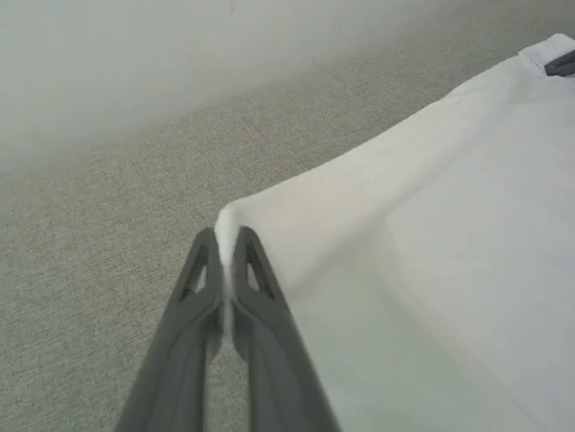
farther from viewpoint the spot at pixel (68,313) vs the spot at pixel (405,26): spot at pixel (405,26)
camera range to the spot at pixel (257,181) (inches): 8.8
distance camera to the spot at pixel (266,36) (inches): 14.8
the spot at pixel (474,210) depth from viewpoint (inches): 8.2
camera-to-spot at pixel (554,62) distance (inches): 11.2
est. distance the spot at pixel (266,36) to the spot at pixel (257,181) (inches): 8.6
